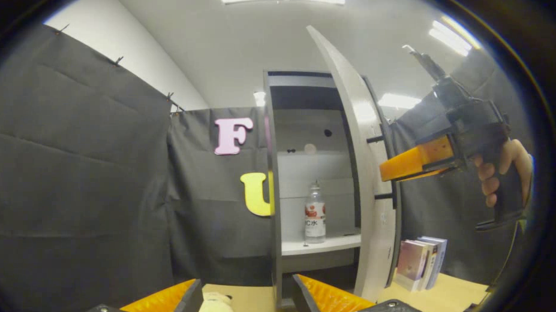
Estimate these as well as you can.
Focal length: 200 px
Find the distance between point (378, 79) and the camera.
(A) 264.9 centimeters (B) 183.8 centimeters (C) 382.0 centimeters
A
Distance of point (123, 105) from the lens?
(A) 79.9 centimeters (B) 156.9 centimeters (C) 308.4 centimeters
A
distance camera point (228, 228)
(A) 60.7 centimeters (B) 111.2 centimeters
B
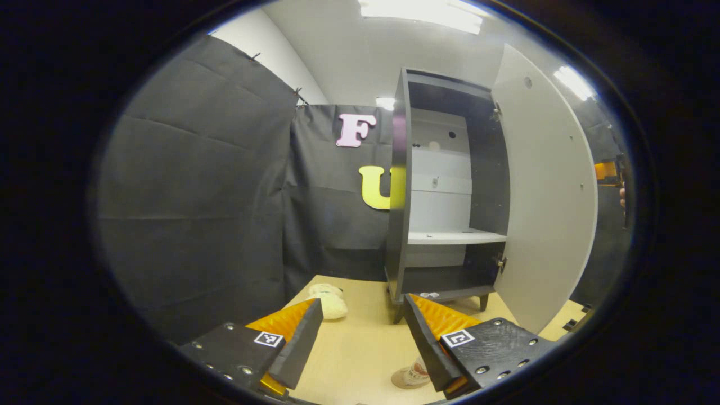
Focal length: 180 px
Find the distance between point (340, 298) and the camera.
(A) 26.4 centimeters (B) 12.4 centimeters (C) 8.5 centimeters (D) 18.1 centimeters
B
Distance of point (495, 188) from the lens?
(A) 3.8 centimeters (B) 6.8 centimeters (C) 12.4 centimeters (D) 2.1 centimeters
C
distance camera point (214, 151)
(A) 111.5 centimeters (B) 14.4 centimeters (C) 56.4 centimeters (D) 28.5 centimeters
B
